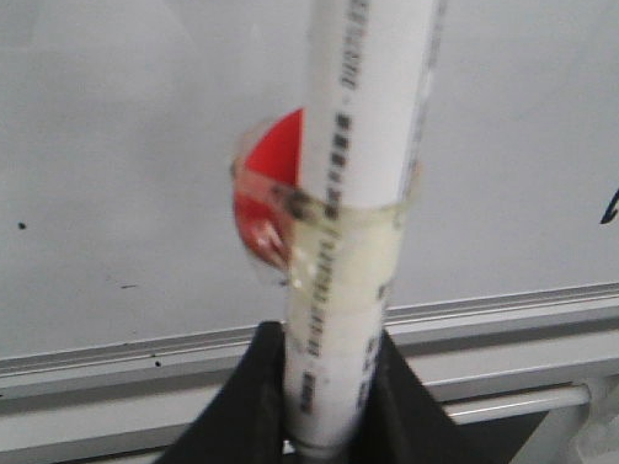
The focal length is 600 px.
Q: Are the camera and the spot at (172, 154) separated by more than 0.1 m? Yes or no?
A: Yes.
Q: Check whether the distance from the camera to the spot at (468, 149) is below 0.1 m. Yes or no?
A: No.
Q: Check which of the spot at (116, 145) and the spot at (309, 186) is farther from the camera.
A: The spot at (116, 145).
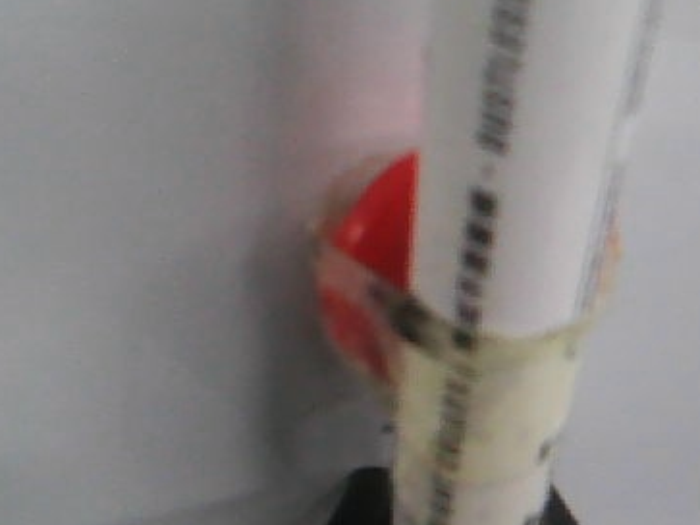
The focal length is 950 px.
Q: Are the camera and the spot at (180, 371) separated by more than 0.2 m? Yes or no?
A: No.
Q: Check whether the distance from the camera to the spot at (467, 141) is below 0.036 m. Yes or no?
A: No.
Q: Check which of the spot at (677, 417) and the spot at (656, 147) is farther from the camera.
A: The spot at (677, 417).
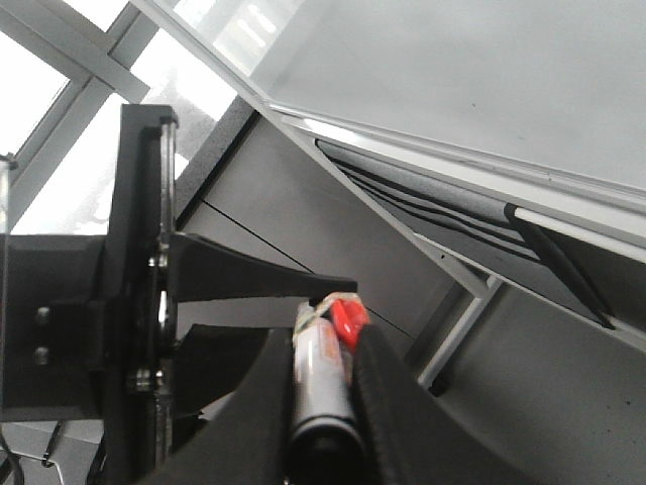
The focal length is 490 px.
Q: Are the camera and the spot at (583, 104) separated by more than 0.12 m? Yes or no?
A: Yes.
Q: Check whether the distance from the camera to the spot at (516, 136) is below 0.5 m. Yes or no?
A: Yes.
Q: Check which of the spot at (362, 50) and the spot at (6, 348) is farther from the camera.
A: The spot at (362, 50).
